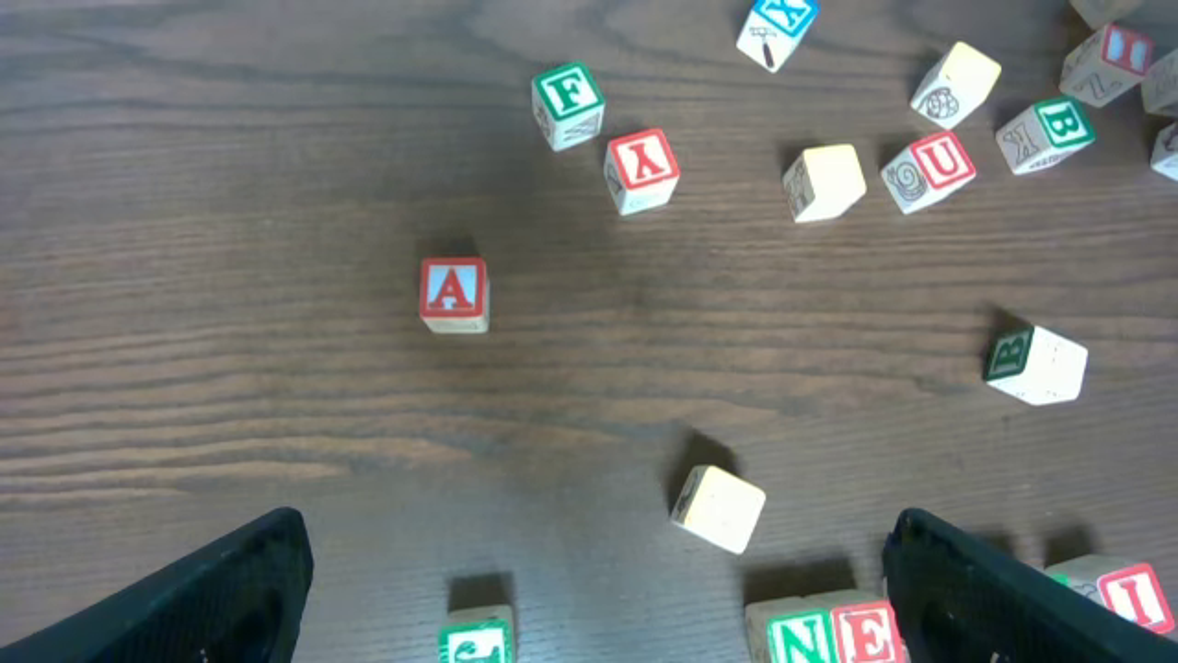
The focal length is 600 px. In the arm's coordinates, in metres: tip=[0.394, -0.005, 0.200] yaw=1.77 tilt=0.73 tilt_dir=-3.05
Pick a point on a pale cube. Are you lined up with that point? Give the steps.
Pale cube: at (823, 183)
Spot straight below the gripper: (548, 513)
Gap right in the picture ≈ 0.139 m
Gap up in the picture ≈ 0.169 m
Picture right, in the arm's axes = (cos(yaw), sin(yaw)) = (cos(1.77), sin(1.77)) = (-0.198, 0.980)
Picture up, in the arm's axes = (-sin(yaw), cos(yaw)) = (-0.980, -0.198)
Move = gap right × picture right + gap up × picture up = 0.139 × (-0.198, 0.980) + 0.169 × (-0.980, -0.198) = (-0.193, 0.103) m
Goal = tip + move = (0.394, -0.005) + (-0.193, 0.103) = (0.201, 0.098) m
Length of the move = √((-0.193)² + 0.103²) = 0.219 m
Lined up (within 0.02 m)? 0.219 ≥ 0.02, so no
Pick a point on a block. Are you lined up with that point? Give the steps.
Block: at (959, 81)
Spot straight below the gripper: (548, 513)
Gap right in the picture ≈ 0.227 m
Gap up in the picture ≈ 0.240 m
Picture right, in the arm's axes = (cos(yaw), sin(yaw)) = (cos(1.77), sin(1.77)) = (-0.198, 0.980)
Picture up, in the arm's axes = (-sin(yaw), cos(yaw)) = (-0.980, -0.198)
Move = gap right × picture right + gap up × picture up = 0.227 × (-0.198, 0.980) + 0.240 × (-0.980, -0.198) = (-0.280, 0.175) m
Goal = tip + move = (0.394, -0.005) + (-0.280, 0.175) = (0.114, 0.170) m
Length of the move = √((-0.280)² + 0.175²) = 0.330 m
Lined up (within 0.02 m)? 0.330 ≥ 0.02, so no
